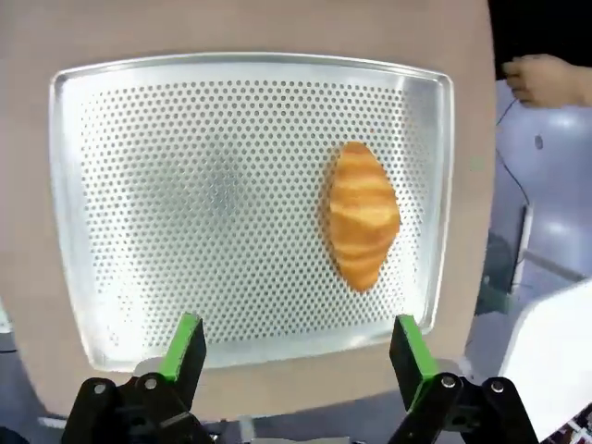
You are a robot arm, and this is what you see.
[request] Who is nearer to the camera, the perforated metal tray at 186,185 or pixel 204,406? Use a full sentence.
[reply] Of the perforated metal tray at 186,185 and pixel 204,406, nearest the camera position is the perforated metal tray at 186,185.
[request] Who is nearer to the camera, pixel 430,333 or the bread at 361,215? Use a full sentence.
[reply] Of pixel 430,333 and the bread at 361,215, nearest the camera position is the bread at 361,215.
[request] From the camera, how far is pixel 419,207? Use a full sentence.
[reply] The estimated depth of pixel 419,207 from the camera is 35.0 centimetres.
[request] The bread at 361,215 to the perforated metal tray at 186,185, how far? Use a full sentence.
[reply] The distance separating the bread at 361,215 and the perforated metal tray at 186,185 is roughly 15.8 centimetres.
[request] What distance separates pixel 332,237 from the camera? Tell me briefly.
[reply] Along the camera's viewing axis, pixel 332,237 is 31.1 centimetres out.
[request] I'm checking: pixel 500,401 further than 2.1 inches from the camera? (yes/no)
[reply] yes
